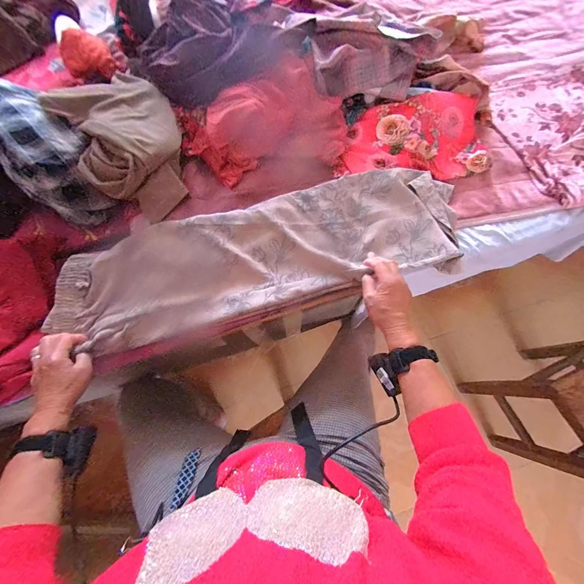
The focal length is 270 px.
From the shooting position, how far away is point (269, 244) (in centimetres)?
54.6

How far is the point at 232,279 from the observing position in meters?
0.53

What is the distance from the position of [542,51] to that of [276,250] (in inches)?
38.85

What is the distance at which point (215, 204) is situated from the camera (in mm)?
577

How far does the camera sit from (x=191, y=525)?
11.27 inches

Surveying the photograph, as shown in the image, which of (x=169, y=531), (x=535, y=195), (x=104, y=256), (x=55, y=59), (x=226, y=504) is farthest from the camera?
(x=55, y=59)

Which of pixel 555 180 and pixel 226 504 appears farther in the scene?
pixel 555 180

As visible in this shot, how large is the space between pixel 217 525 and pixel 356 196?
578 mm

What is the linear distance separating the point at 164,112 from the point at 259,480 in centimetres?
72.3

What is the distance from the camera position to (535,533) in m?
0.90

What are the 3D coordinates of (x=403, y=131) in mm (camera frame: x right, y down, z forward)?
(246, -355, 589)

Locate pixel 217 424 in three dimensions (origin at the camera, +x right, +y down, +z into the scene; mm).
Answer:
(-280, 497, 1001)

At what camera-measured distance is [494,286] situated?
122.4 cm

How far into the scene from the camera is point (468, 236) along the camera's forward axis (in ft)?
1.83

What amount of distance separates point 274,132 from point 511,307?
1.31 metres

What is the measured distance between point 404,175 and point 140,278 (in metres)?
0.58

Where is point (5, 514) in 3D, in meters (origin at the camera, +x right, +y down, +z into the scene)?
(-0.340, 0.263, 0.316)

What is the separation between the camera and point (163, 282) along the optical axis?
0.52 meters

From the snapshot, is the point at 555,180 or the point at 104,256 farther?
the point at 555,180

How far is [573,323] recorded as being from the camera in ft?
4.45

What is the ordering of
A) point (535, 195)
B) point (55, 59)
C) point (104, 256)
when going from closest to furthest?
point (104, 256) → point (535, 195) → point (55, 59)

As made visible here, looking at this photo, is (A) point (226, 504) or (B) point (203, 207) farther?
(B) point (203, 207)

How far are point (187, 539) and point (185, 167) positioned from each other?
0.62 meters
